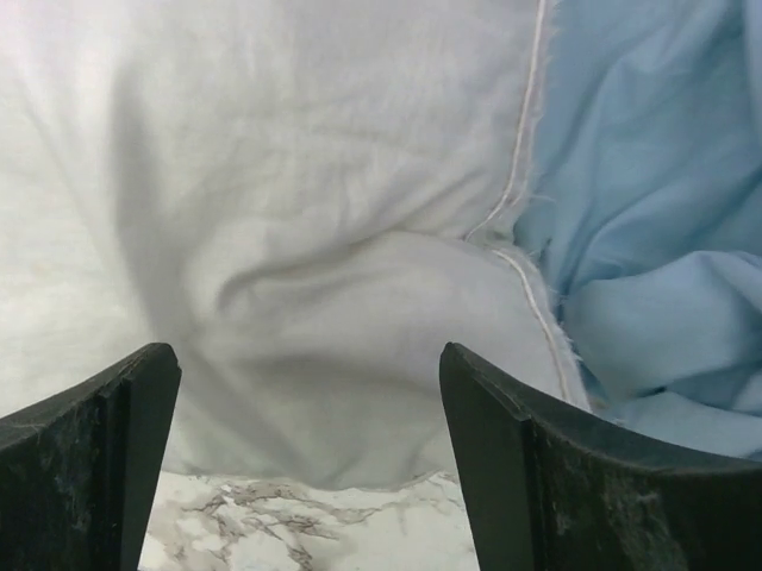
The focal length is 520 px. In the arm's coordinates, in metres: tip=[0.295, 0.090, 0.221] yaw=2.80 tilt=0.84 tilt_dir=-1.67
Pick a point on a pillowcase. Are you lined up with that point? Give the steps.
Pillowcase: pixel (674, 238)
Where the gripper would land if it went straight down: (334, 337)
Gap right in the image ≈ 0.150 m
Gap up in the image ≈ 0.037 m
Image right, in the arm's axes = (cos(yaw), sin(yaw)) = (cos(2.80), sin(2.80)) = (-0.942, 0.335)
Image up, in the arm's axes = (-sin(yaw), cos(yaw)) = (-0.335, -0.942)
Move = gap right × image right + gap up × image up = 0.150 × (-0.942, 0.335) + 0.037 × (-0.335, -0.942) = (-0.154, 0.015) m
Goal = tip + move = (0.295, 0.090) + (-0.154, 0.015) = (0.141, 0.105) m
Length of the move = √((-0.154)² + 0.015²) = 0.155 m
Lined up (within 0.02 m)? 0.155 ≥ 0.02, so no
